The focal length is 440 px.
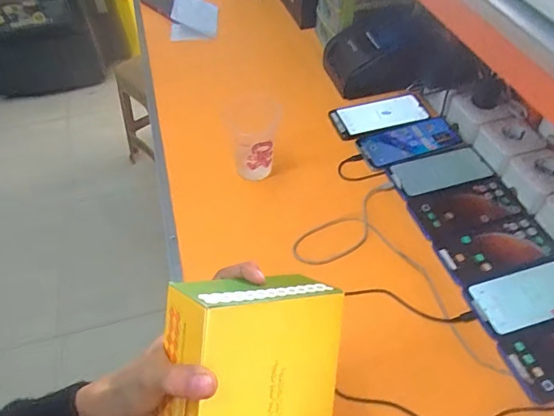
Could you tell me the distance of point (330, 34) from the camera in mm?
905

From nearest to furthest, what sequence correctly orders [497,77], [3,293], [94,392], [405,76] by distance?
1. [94,392]
2. [497,77]
3. [405,76]
4. [3,293]

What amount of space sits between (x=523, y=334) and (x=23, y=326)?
2101 millimetres

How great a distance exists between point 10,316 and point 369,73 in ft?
6.328

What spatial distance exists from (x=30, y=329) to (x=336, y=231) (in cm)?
188.8

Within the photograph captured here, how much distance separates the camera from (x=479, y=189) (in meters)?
0.686

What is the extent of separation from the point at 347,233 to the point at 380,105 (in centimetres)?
31.1

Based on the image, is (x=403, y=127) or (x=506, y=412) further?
(x=403, y=127)

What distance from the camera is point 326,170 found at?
72.4 centimetres

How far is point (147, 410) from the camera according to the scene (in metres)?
0.293

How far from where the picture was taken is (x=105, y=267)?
6.813 feet

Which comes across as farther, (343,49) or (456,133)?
(343,49)

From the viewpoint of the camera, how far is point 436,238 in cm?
62.9

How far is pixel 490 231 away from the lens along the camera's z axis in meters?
0.630

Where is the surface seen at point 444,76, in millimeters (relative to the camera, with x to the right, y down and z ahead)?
(299, -235, 794)

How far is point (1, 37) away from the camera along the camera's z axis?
2012mm

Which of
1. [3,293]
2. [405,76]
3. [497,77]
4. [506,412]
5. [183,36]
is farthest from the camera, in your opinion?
[3,293]

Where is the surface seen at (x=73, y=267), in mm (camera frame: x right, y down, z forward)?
(-950, 278, 2068)

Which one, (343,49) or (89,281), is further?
(89,281)

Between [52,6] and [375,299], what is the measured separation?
194.5 centimetres

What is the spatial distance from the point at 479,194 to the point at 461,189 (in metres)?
0.028

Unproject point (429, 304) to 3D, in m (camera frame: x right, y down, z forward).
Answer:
(0.195, 0.123, 0.569)

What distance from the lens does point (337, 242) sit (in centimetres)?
62.4
